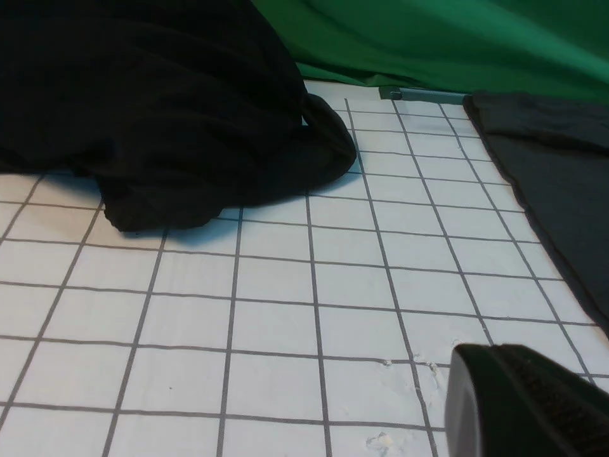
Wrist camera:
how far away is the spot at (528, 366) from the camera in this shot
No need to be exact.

10 centimetres

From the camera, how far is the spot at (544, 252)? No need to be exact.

40 centimetres

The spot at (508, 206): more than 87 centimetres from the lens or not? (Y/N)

N

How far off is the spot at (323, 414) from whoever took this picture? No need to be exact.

27 centimetres

